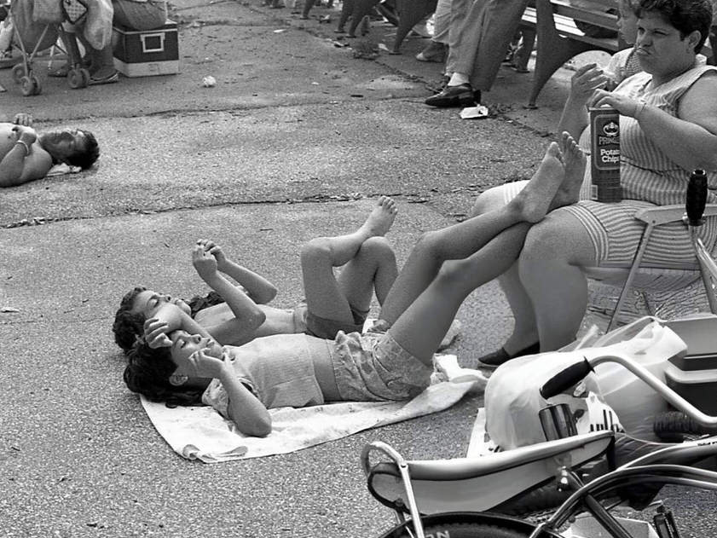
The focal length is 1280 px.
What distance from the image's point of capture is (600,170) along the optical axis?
406 centimetres

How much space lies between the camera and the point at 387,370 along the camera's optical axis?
161 inches

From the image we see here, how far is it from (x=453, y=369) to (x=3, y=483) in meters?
1.55

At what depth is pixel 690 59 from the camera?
4.16 m

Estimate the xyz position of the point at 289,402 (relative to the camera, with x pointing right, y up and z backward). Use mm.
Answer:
(-223, -428, -4126)

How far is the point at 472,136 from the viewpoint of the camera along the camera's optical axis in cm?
802

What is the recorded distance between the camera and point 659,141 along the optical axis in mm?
4059

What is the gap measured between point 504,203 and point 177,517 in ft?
5.36

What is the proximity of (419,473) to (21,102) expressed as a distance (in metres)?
7.28

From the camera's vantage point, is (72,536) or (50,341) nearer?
(72,536)

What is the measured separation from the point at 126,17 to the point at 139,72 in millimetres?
459

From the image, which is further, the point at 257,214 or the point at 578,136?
the point at 257,214

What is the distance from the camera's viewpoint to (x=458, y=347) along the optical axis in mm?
4734

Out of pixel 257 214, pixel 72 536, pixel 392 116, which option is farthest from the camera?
pixel 392 116

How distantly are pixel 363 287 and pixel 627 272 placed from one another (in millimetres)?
951

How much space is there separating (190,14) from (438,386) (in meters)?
10.5

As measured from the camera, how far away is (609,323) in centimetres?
438

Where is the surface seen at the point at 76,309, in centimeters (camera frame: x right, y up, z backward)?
(-114, -17, -514)

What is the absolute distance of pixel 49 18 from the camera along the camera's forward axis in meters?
9.35

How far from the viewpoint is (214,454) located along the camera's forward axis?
385cm

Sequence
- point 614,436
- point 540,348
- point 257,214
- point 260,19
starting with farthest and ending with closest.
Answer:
point 260,19 → point 257,214 → point 540,348 → point 614,436

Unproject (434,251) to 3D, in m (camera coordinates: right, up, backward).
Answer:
(0.25, 0.06, -4.17)

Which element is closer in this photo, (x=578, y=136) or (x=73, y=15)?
(x=578, y=136)
